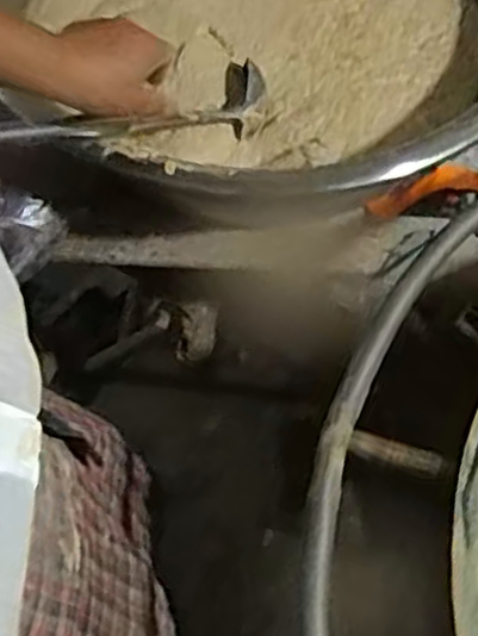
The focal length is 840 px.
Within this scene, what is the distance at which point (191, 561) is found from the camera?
4.457 ft

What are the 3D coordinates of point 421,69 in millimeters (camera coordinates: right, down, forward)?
(194, -264, 871)

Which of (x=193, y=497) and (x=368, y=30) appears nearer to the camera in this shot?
(x=368, y=30)

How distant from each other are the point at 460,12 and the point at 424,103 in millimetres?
145

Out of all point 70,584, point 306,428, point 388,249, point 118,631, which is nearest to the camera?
point 70,584

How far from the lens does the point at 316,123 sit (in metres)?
0.851

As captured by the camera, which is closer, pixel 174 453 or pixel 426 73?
pixel 426 73

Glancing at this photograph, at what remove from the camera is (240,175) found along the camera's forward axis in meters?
0.694

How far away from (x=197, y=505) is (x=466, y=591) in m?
0.942

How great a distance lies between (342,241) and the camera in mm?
860

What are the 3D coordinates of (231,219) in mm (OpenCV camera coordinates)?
(-7, -102, 864)

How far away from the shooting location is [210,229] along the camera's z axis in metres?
0.862

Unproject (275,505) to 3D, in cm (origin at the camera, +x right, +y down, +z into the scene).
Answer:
(6.2, 30.8, 138.1)

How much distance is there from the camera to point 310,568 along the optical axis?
531mm

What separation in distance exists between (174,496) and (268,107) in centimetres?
76.6

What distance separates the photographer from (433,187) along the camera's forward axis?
86.4 centimetres

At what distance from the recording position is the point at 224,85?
88.2 cm

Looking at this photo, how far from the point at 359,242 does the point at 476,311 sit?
2.120ft

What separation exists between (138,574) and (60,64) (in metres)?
0.380

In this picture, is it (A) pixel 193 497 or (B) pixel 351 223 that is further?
(A) pixel 193 497

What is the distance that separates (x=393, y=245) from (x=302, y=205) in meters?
0.105

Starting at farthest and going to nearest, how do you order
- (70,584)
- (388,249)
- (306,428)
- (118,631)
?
(306,428) > (388,249) > (118,631) > (70,584)

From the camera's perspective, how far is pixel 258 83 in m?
0.852
